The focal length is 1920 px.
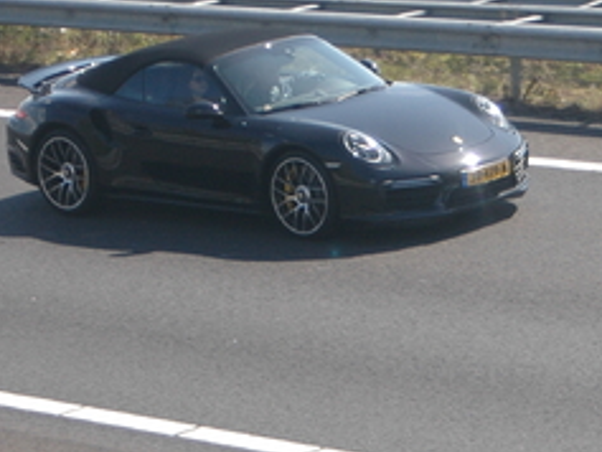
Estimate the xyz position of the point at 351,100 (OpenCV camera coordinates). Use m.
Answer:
(0.33, -0.83, 12.58)

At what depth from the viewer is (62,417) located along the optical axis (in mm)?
9408

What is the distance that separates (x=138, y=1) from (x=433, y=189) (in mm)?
7577

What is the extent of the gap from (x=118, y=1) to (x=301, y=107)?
591 cm

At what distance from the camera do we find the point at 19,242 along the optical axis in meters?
12.7

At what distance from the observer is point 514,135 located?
40.6ft

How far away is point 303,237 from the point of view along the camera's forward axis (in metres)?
12.2

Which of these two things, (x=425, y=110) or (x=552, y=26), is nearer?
(x=425, y=110)

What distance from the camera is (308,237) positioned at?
1217 centimetres

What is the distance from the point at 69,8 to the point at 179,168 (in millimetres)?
5737

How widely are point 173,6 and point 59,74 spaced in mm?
3628

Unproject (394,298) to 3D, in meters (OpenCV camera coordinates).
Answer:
(0.54, 0.41, 10.94)

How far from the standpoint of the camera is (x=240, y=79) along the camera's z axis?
496 inches

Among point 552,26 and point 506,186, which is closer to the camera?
point 506,186

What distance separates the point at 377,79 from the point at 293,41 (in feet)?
2.07

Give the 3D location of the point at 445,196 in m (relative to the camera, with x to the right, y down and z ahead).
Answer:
(0.89, -0.18, 11.80)

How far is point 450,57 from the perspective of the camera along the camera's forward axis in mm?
17532

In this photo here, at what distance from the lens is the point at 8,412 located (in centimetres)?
953

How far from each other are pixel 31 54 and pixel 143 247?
21.7ft

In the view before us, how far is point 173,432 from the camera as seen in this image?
9086 millimetres
